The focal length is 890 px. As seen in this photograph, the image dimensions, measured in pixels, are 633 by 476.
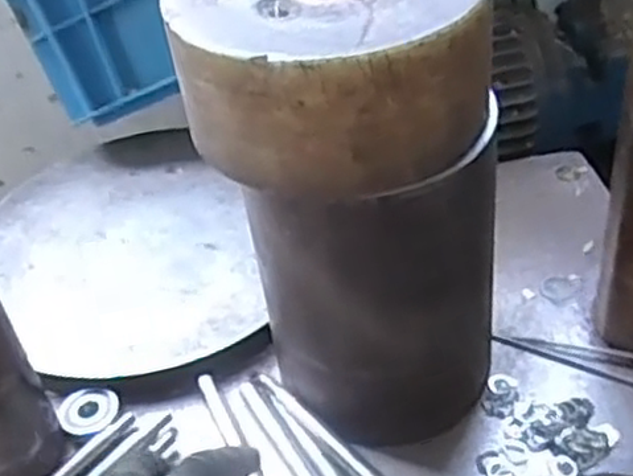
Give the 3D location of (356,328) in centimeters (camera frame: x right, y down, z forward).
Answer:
(2.0, 4.6, 44.9)

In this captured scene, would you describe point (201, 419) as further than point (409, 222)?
Yes

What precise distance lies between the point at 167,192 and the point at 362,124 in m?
0.34

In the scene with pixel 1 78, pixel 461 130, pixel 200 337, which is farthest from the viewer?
pixel 1 78

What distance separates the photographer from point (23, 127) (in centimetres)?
103.5

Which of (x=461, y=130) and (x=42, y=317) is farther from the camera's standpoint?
(x=42, y=317)

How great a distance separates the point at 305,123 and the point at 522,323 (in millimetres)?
265

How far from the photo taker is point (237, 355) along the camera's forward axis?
0.56 metres

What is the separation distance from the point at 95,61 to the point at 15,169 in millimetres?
429

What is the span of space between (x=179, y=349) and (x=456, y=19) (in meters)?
0.30

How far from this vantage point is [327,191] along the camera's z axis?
39.0 cm

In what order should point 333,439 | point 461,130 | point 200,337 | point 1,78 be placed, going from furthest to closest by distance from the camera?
point 1,78 → point 200,337 → point 333,439 → point 461,130

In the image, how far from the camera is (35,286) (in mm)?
620

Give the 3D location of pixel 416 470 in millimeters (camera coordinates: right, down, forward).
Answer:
(56, 129, 492)

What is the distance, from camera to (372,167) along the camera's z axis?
381 mm

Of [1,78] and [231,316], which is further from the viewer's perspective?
[1,78]

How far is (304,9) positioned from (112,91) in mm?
349

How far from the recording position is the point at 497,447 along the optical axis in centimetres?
49.9

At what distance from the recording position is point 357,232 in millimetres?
404

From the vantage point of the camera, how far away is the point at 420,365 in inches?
18.56

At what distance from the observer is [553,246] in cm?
62.4

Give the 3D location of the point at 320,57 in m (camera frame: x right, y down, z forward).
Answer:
(0.002, -0.071, 0.349)

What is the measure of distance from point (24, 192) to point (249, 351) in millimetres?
258
